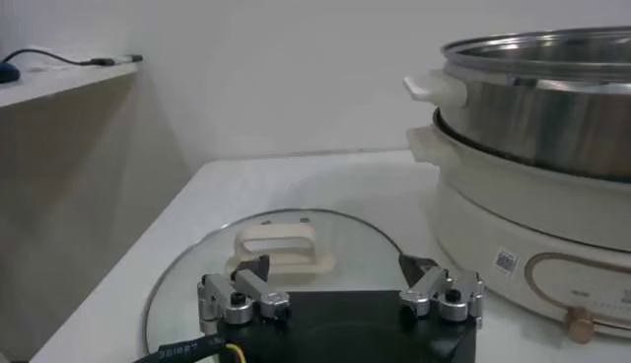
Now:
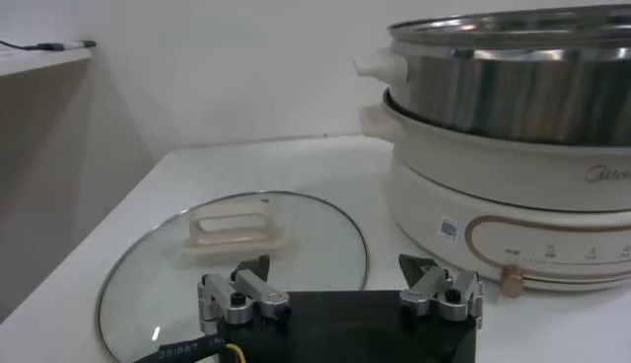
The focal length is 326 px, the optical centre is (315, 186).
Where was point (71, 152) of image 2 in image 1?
[115, 161]
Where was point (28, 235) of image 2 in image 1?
[73, 238]
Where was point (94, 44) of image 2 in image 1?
[141, 59]
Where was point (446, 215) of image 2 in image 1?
[503, 248]
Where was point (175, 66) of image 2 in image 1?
[216, 81]
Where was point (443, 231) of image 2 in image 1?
[498, 264]
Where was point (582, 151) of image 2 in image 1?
out of view
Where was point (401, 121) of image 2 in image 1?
[455, 147]
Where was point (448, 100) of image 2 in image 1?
[512, 130]
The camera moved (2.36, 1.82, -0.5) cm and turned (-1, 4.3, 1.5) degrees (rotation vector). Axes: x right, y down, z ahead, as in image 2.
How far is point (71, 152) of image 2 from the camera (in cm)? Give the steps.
In image 1: (115, 161)
Lens distortion: small
Without the rotation = (115, 161) rotated by (1, -4.3, -1.5) degrees = (79, 160)
Disparity in x = 79 - 71 = 8 px, too small to triangulate
Depth by eye ≈ 69.7 cm
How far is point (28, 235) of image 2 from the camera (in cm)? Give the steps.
In image 1: (73, 238)
Lens distortion: small
Without the rotation = (73, 238) rotated by (1, -4.3, -1.5) degrees = (35, 242)
Disparity in x = 35 - 28 = 7 px, too small to triangulate
Depth by eye ≈ 79.6 cm
